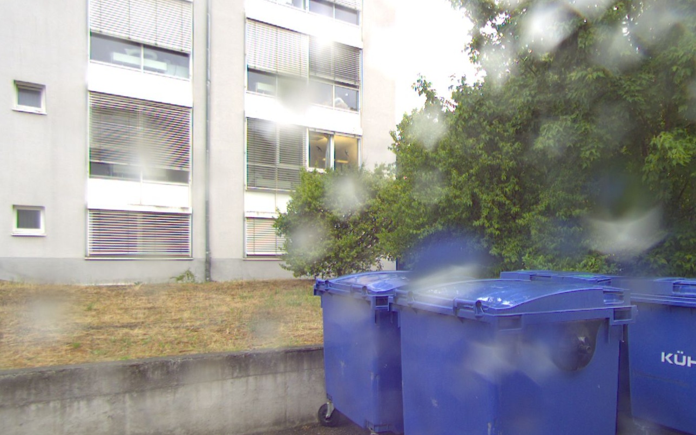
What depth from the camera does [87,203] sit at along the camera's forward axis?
1527cm

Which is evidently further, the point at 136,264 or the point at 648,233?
the point at 136,264

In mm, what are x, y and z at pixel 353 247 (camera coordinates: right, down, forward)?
(154, 731, 13523)

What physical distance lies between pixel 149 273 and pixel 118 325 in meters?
10.2

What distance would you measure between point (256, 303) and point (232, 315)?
1554 millimetres

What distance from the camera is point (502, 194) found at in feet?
31.0

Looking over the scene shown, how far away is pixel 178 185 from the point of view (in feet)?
54.6

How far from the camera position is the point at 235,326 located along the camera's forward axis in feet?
20.2

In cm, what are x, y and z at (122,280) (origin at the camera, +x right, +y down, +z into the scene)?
(-526, 146, 1306)

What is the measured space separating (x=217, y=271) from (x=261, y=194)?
283 cm

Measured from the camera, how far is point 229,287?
40.7ft

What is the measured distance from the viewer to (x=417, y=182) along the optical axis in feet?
32.2

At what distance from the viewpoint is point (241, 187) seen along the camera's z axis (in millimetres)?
17598

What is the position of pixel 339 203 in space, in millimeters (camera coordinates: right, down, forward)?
(-187, -358, 14322)

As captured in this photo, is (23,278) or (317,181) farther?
(317,181)

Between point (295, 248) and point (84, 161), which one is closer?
point (295, 248)

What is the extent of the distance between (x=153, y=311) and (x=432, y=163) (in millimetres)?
5027

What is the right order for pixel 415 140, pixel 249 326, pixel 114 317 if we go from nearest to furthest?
pixel 249 326 < pixel 114 317 < pixel 415 140

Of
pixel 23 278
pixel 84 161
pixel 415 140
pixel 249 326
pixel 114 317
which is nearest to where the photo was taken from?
pixel 249 326

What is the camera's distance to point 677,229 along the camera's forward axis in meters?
7.28

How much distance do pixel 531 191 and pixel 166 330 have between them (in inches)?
228

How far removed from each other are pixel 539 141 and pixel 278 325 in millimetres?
4074

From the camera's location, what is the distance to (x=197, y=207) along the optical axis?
16813 mm
